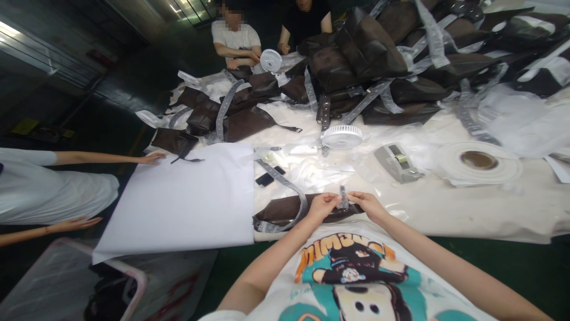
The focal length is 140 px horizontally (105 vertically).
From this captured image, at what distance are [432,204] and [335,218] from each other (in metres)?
0.406

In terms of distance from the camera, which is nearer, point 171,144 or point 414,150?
point 414,150

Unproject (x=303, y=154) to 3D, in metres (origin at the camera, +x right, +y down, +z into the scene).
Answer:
(0.066, -0.047, 0.746)

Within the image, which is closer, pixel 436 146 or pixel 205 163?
pixel 436 146

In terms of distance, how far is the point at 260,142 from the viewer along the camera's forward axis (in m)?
0.837

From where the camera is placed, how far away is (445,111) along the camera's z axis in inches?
25.49

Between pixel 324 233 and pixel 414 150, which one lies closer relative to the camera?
pixel 324 233

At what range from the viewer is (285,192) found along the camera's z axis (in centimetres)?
66.6

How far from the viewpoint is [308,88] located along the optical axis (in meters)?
0.817

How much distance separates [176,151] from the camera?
0.922 meters

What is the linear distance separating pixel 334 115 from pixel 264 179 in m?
0.586

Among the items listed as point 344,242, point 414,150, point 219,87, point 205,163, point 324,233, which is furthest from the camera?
point 219,87

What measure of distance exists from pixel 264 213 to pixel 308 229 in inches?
7.66

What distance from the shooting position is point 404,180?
1.881 feet

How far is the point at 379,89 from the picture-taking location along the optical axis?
68.5 centimetres

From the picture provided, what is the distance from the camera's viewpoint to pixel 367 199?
412 mm

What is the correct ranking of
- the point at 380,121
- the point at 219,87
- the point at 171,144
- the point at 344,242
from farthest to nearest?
the point at 219,87 > the point at 171,144 > the point at 380,121 > the point at 344,242

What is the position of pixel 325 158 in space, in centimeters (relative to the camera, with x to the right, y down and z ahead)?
(18.3, -1.6, 73.0)

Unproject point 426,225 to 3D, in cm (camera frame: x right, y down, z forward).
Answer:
(48.5, 30.6, 50.3)

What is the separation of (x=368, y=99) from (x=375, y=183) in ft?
1.806

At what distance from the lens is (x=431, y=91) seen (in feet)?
2.008

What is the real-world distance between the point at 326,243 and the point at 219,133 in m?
0.927

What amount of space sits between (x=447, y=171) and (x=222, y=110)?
1202mm
